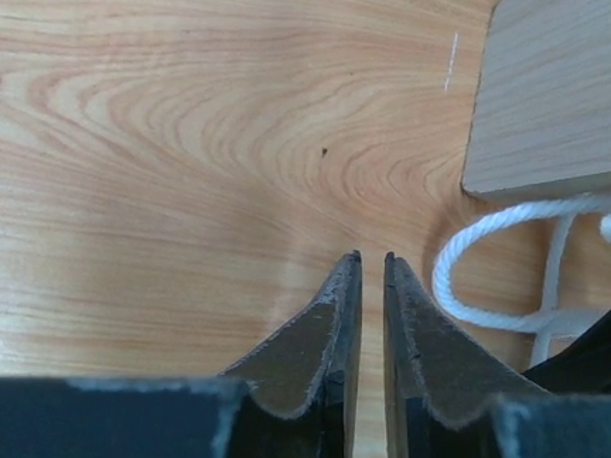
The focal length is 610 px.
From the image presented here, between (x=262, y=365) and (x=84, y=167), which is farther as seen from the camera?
(x=84, y=167)

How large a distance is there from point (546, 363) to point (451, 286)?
40 millimetres

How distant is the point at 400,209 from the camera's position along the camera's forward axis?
0.658ft

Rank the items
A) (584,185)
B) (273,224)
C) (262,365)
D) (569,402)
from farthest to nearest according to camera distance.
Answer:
(273,224) > (584,185) > (262,365) > (569,402)

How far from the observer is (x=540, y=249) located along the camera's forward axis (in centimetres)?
22.0

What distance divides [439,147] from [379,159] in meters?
0.024

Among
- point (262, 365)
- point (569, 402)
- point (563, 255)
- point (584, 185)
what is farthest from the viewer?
point (563, 255)

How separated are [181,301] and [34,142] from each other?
56mm

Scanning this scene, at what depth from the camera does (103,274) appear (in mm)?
168

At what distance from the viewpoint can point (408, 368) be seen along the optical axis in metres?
0.083

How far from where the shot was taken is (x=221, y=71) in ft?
0.597

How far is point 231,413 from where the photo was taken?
0.035 m

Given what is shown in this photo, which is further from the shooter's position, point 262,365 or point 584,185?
point 584,185

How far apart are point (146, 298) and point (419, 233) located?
8.8 centimetres

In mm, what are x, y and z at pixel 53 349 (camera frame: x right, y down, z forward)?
(-63, 30, 164)

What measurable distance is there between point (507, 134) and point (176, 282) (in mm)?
111

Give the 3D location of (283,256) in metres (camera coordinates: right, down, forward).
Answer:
(-0.006, 0.008, 0.186)

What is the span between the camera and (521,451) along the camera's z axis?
0.033 metres

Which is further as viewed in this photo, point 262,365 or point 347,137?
point 347,137

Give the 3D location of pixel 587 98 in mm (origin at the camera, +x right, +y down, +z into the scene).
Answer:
(78, -36, 159)

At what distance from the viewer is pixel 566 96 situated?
16.7 cm

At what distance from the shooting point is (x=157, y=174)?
0.174 metres

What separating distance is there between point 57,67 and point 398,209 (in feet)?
0.353
